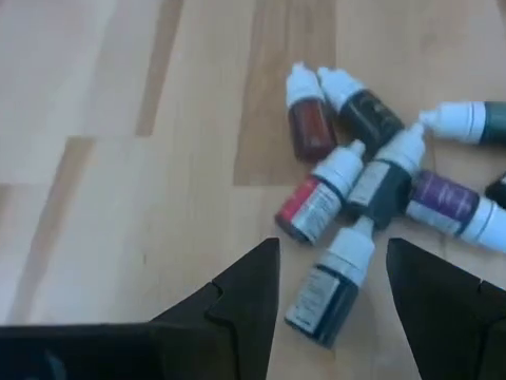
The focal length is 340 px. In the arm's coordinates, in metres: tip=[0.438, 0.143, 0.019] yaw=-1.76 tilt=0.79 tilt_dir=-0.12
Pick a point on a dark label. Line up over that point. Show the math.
Dark label: pixel (444, 202)
Going straight down, the gripper lands at: (333, 258)
Offset right in the image ~ 0.040 m
Offset up in the image ~ 0.020 m
Image right, in the arm's axes = (cos(yaw), sin(yaw)) = (cos(-1.76), sin(-1.76)) = (-0.188, -0.982)
Image up, in the arm's axes = (-sin(yaw), cos(yaw)) = (0.982, -0.188)
Move = offset right * image right + offset up * image up = 0.040 * (-0.188, -0.982) + 0.020 * (0.982, -0.188) = (0.012, -0.043) m
Target = tip + move = (0.438, 0.143) + (0.012, -0.043) = (0.450, 0.100) m
Distance to move = sqrt(0.012**2 + (-0.043)**2) = 0.045 m
Already lined up (within 0.02 m)? 0.045 >= 0.02, so no
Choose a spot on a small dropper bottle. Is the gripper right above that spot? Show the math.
Small dropper bottle: pixel (319, 309)
Going straight down, the gripper lands at: (333, 258)
Offset right in the image ~ -0.006 m
Offset up in the image ~ -0.016 m
Image right, in the arm's axes = (cos(yaw), sin(yaw)) = (cos(-1.76), sin(-1.76)) = (-0.188, -0.982)
Image up, in the arm's axes = (-sin(yaw), cos(yaw)) = (0.982, -0.188)
Move = offset right * image right + offset up * image up = -0.006 * (-0.188, -0.982) + (-0.016) * (0.982, -0.188) = (-0.015, 0.009) m
Target = tip + move = (0.438, 0.143) + (-0.015, 0.009) = (0.423, 0.152) m
Distance to move = sqrt((-0.015)**2 + 0.009**2) = 0.017 m
Lined up (within 0.02 m)? 0.017 < 0.02, so yes
